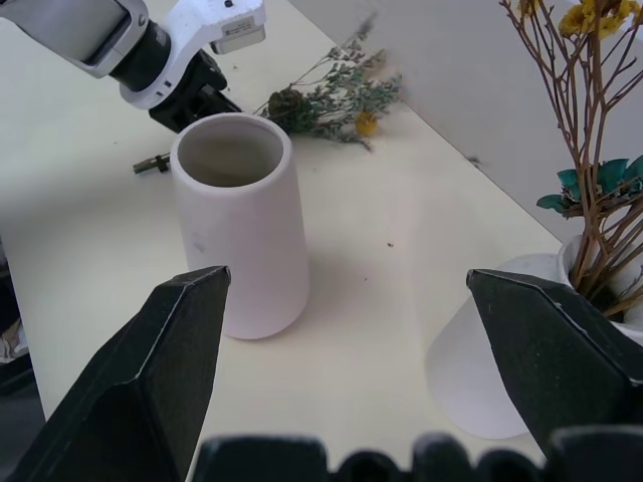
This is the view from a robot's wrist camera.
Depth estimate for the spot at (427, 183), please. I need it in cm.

Maybe 39.5 centimetres.

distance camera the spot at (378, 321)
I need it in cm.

29.6 centimetres.

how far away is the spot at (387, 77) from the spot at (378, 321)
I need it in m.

Close to 0.310 metres.

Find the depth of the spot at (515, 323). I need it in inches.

The camera is 3.3 inches from the spot at (515, 323).

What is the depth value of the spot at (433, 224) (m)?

I'd estimate 0.363 metres.

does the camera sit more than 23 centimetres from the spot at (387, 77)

yes

